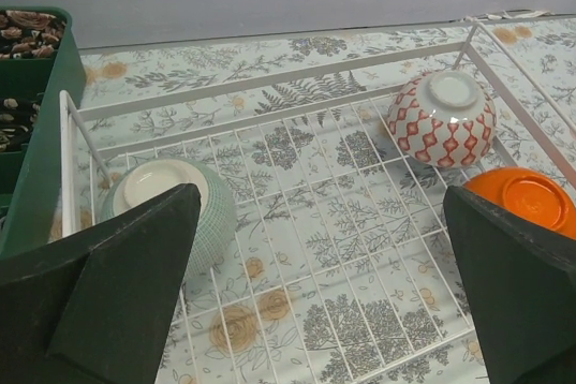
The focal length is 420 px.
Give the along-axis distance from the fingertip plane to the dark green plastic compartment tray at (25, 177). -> Approximately 10.7 cm.
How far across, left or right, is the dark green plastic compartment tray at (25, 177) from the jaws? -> Left by 23.7 cm.
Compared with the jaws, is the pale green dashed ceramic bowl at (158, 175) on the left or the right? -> Left.
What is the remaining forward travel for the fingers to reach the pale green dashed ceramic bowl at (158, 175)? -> Approximately 10.5 cm.
